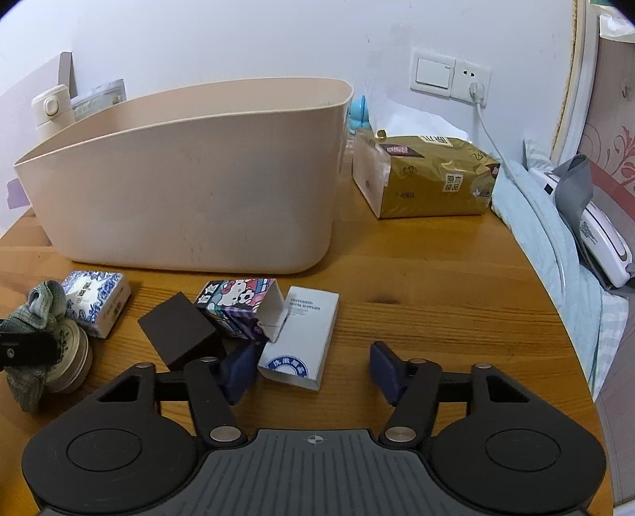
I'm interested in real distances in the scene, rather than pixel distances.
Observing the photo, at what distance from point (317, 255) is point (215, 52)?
0.53 m

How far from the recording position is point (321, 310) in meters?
0.17

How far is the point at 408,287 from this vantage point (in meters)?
0.21

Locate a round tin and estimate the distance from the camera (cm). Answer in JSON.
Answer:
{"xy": [68, 349], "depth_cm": 13.5}

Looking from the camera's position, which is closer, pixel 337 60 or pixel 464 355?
pixel 464 355

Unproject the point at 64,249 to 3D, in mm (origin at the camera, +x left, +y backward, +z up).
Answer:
(235, -205, 28)

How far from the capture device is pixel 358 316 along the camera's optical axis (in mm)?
190

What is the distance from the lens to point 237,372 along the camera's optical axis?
4.17 inches

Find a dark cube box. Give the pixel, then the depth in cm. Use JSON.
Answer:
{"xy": [183, 334], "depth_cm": 13.9}

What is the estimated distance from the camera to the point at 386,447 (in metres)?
0.05

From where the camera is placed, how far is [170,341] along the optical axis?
0.442 ft

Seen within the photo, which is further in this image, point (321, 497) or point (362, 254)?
point (362, 254)

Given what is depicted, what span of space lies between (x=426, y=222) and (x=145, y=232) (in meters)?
0.25

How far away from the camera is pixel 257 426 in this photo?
137 millimetres

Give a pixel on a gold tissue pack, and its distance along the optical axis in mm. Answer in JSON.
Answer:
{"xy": [429, 175], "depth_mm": 238}

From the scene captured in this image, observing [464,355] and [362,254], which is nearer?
[464,355]

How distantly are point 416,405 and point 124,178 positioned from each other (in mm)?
181

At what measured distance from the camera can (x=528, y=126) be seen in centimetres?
47.8

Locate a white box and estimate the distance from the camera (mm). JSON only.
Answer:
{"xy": [306, 334], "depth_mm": 160}

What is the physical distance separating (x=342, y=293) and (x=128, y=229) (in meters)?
0.16

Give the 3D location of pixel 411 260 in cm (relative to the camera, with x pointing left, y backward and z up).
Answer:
(-7.9, -23.1, 1.6)

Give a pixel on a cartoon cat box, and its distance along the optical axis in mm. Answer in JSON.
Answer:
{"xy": [238, 302], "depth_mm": 148}
